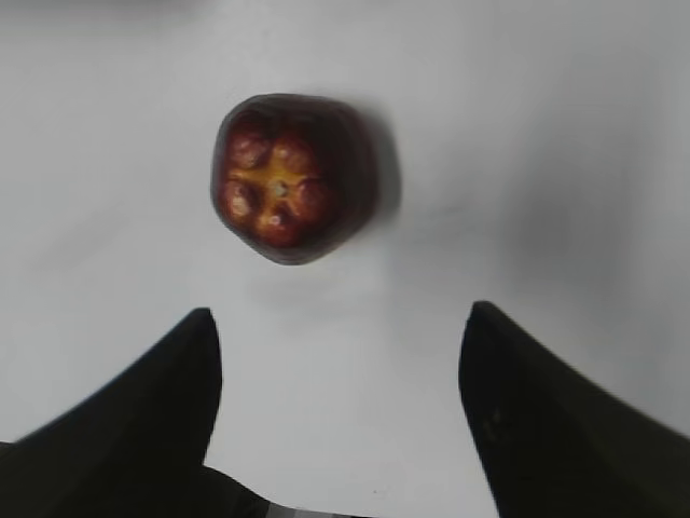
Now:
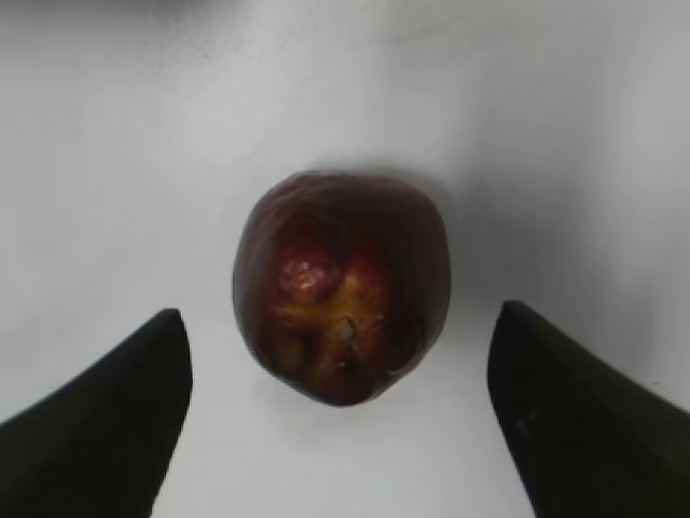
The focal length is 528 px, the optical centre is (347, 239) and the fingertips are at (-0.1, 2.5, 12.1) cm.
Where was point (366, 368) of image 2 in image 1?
[296, 217]
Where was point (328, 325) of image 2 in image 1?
[266, 186]
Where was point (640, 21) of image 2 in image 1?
out of view
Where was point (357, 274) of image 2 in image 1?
[283, 145]
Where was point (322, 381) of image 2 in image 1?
[265, 228]
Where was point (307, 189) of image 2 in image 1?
[256, 99]
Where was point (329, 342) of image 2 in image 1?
[268, 198]
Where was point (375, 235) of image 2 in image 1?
[297, 122]
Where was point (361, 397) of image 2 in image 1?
[295, 242]
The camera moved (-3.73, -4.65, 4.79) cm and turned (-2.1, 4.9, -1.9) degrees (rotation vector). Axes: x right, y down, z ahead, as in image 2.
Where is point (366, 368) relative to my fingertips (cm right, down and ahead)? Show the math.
Match in image 1: (296, 217)
Lens distortion: small
With the camera's turn undone = (296, 217) rotated by (2.1, -4.9, 1.9) degrees = (251, 195)
Parallax in y = 195 - 368 = -173 px
Pixels from centre = 195 - 239 = -44 px
Depth = (focal length * move down - pixels from centre * move ahead) / parallax = (528 * (-4.65) - (-44) * 4.79) / (-173) = (-2455.2 - (-210.76)) / (-173) = -2244.44 / (-173) = 13.0 cm
Right of the camera = (x - centre x) * depth / focal length = (366 - 347) * 13.0 / 528 = 0.5 cm
Down from the camera = (y - centre y) * depth / focal length = (368 - 239) * 13.0 / 528 = 3.2 cm
Offset = (right, down, depth) - fingertips = (0.5, 3.2, 13.0) - (-0.1, 2.5, 12.1) = (0.6, 0.7, 0.9) cm
Between the fingers? maybe
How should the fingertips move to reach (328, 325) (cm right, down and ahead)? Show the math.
Match in image 1: (266, 186)
Lens distortion: small
With the camera's turn undone = (266, 186) rotated by (2.1, -4.9, 1.9) degrees = (221, 162)
Parallax in y = 162 - 325 = -163 px
Pixels from centre = 162 - 239 = -77 px
Depth = (focal length * move down - pixels from centre * move ahead) / parallax = (528 * (-4.65) - (-77) * 4.79) / (-163) = (-2455.2 - (-368.83)) / (-163) = -2086.37 / (-163) = 12.8 cm
Right of the camera = (x - centre x) * depth / focal length = (328 - 347) * 12.8 / 528 = -0.5 cm
Down from the camera = (y - centre y) * depth / focal length = (325 - 239) * 12.8 / 528 = 2.1 cm
Offset = (right, down, depth) - fingertips = (-0.5, 2.1, 12.8) - (-0.1, 2.5, 12.1) = (-0.4, -0.4, 0.7) cm
Between the fingers? maybe
